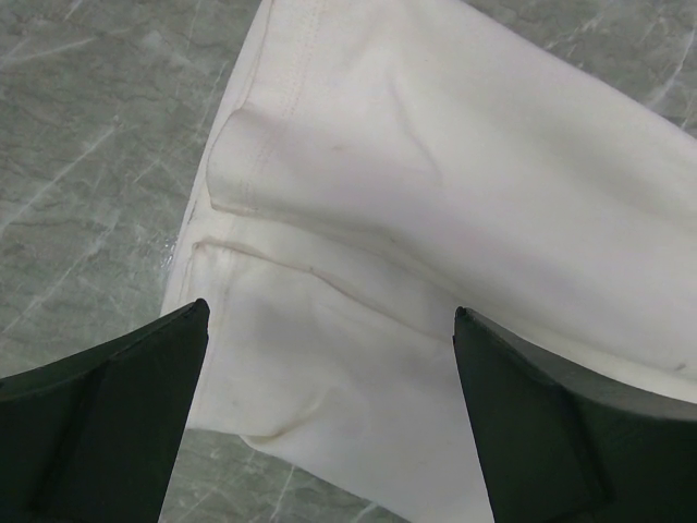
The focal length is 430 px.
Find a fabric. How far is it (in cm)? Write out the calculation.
Location: (407, 166)
Edge pixels: (357, 493), (542, 51)
Apparent size = sqrt((542 - 357)**2 + (493 - 51)**2) = 479 px
True size ~ 22.6 cm
Distance = focal length * true size / apparent size = 430 * 22.6 / 479 = 20.3 cm
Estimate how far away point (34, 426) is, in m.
0.068
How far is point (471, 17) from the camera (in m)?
0.188
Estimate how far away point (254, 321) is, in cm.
21.0
